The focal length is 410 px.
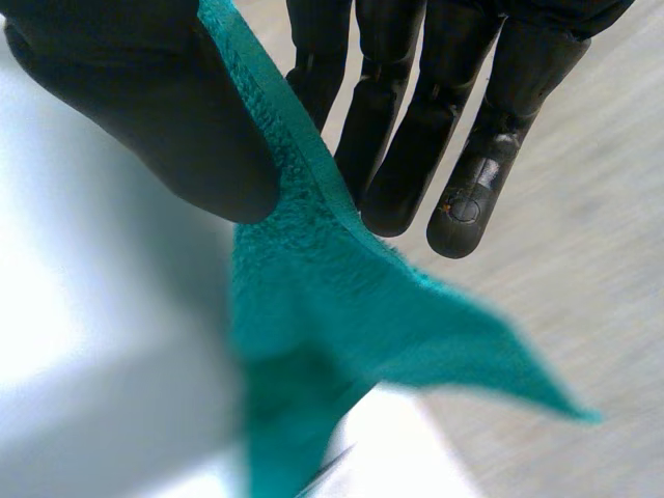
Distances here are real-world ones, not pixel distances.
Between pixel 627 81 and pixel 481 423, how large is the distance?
540 mm

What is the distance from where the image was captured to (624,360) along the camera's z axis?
0.554 meters

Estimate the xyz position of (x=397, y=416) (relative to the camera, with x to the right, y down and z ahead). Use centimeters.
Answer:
(10.9, 26.9, 64.0)

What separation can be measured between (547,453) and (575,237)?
0.316 metres

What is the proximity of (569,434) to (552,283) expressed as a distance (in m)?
0.214

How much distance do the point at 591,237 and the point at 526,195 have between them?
4.16 inches

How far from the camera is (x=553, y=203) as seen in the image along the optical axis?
598mm

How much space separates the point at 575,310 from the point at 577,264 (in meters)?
0.067

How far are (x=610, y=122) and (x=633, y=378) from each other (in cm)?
35.6

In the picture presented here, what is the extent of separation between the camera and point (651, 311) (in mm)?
545

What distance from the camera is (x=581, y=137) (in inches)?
23.19

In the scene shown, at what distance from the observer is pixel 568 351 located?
22.87 inches

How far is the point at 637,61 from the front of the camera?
1.859ft

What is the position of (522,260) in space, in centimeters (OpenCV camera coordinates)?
(29.1, 2.3, 61.0)

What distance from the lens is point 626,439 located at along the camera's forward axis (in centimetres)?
54.9

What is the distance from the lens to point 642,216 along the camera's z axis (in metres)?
0.555

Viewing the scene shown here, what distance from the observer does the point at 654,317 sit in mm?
543

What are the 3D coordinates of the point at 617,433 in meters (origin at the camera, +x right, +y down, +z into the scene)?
(0.395, 0.256, 0.553)
